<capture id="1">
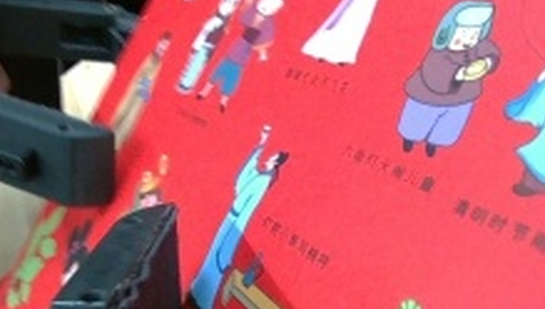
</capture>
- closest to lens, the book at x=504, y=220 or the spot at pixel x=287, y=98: The book at x=504, y=220.
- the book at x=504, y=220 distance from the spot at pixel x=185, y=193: 0.069 m.
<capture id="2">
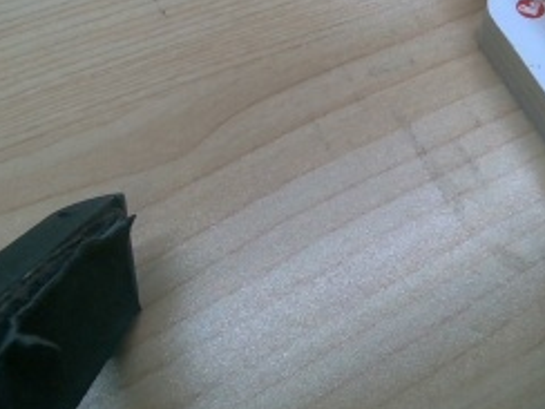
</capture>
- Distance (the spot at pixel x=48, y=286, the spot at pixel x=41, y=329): 0.005 m.
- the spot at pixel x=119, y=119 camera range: 0.119 m.
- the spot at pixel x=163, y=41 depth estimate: 0.128 m.
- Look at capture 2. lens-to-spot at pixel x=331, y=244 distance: 0.101 m.
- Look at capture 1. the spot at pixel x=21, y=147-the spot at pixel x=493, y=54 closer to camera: The spot at pixel x=493, y=54.
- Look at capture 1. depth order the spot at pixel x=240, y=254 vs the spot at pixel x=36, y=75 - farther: The spot at pixel x=36, y=75.
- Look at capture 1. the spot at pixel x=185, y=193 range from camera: 0.112 m.
